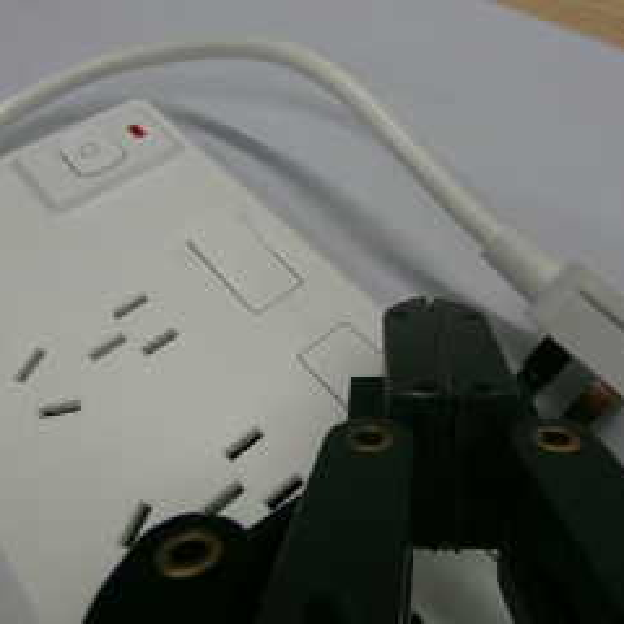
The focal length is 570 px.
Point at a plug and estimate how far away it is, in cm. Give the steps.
Position in the image: (591, 318)
Edges: (565, 347), (612, 288)
Span in the image = sqrt((612 - 565)**2 + (347 - 288)**2) = 75 px
Real span ~ 1.5 cm
Distance from the camera = focal length * real span / span in the image = 570 * 1.5 / 75 = 11.4 cm
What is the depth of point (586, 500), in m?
0.058
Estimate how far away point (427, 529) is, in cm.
7.9
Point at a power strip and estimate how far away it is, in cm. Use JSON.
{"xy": [136, 339], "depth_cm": 12.1}
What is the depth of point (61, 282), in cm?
13.0
